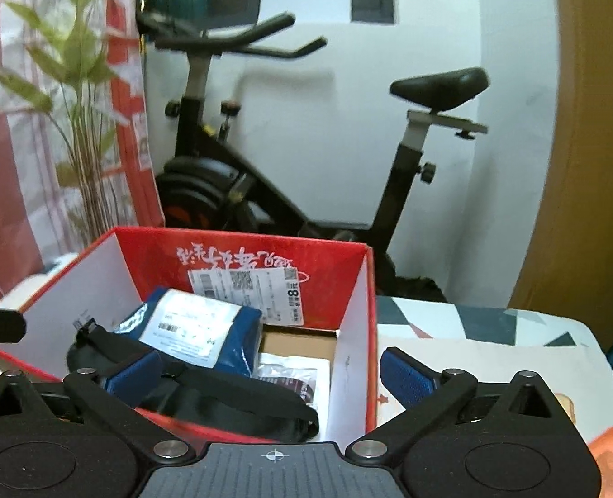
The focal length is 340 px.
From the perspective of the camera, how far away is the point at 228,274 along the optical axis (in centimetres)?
36.6

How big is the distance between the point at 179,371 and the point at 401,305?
31.8 cm

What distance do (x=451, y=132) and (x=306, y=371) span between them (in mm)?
939

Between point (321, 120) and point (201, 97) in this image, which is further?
point (321, 120)

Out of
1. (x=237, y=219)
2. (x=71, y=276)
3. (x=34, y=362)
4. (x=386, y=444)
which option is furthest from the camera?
(x=237, y=219)

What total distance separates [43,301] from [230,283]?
0.205 metres

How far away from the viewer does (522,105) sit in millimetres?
585

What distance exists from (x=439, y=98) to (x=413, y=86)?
0.070 metres

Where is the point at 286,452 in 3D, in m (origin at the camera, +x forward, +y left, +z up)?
(0.059, 0.003, -0.040)

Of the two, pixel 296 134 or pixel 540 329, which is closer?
pixel 540 329

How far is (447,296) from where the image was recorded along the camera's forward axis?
3.819 ft

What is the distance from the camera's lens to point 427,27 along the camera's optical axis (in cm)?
82.8

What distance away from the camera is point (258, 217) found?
0.970 meters

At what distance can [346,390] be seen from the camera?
242 millimetres

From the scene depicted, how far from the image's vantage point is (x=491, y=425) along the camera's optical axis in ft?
0.206

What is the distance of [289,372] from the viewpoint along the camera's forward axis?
1.063ft

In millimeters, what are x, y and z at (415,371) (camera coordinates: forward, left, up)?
(110, -40, -42)

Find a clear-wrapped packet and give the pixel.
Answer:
[292, 375]
